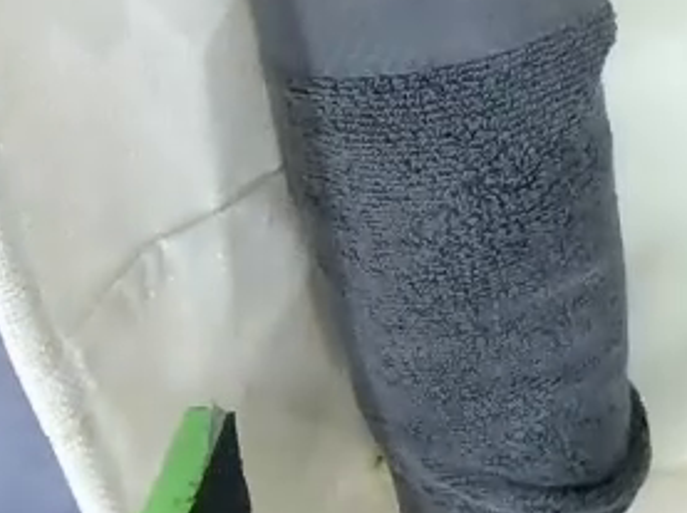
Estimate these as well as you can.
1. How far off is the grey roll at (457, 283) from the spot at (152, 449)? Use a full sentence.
The real-world distance between the spot at (152, 449) and the grey roll at (457, 283) is approximately 8.1 centimeters.
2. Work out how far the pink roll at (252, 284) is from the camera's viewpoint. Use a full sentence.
I can't find the pink roll in this picture.
